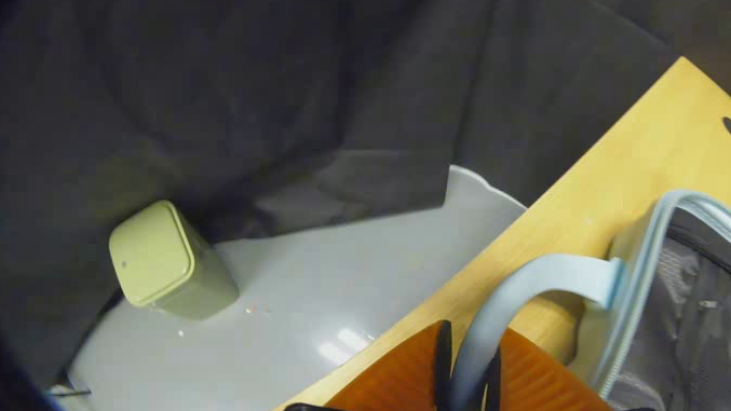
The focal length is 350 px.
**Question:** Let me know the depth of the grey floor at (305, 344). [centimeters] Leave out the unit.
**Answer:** 84.7

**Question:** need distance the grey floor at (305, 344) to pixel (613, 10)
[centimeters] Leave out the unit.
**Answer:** 107.6

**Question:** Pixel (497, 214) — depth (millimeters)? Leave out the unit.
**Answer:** 981

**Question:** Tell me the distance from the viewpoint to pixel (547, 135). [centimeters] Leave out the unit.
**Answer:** 70.4

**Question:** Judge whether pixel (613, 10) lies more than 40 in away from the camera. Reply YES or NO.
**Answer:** NO

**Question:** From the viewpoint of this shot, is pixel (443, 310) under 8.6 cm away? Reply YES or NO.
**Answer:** NO

